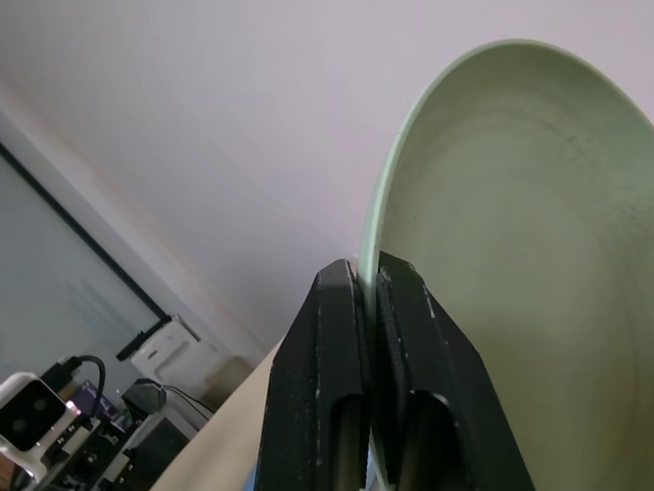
<question>I'd like to know the distance between the spot at [296, 118] and the spot at [423, 225]. Measure in millimetres. No need to be exact. Spell it out.</question>
<answer>Seven hundred forty-three millimetres.</answer>
<question>I'd like to know the distance between the spot at [488, 222] and the spot at [624, 126]. Measure in millimetres. No need to be exact. Spell it out.</question>
<answer>Seventy-five millimetres.</answer>
<question>I'd like to know the distance between the spot at [245, 110] and the spot at [53, 398]. Measure in millimetres. No need to be exact. Spell it out.</question>
<answer>Seven hundred eleven millimetres.</answer>
<question>Which of these is closer to the viewer: the spot at [418, 288] or the spot at [296, 118]?</question>
<answer>The spot at [418, 288].</answer>
<question>The spot at [488, 222] — depth? Measure in millimetres. No need to be exact. Spell it out.</question>
<answer>One hundred forty millimetres.</answer>
<question>Tell me the distance between the camera and the spot at [624, 126]. Measure in millimetres. No need to be exact. Spell it out.</question>
<answer>One hundred fifty-eight millimetres.</answer>
